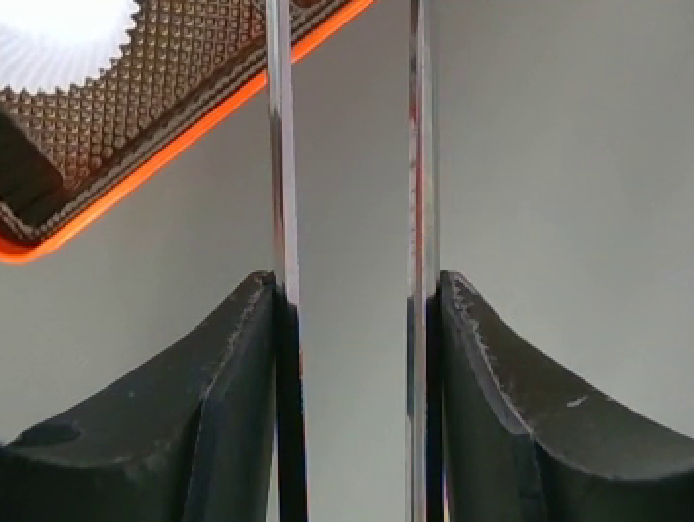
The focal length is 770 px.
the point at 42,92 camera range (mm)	246
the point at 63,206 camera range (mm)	245
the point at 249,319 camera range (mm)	118
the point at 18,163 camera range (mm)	241
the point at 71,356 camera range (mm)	295
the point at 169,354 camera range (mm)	104
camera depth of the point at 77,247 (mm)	279
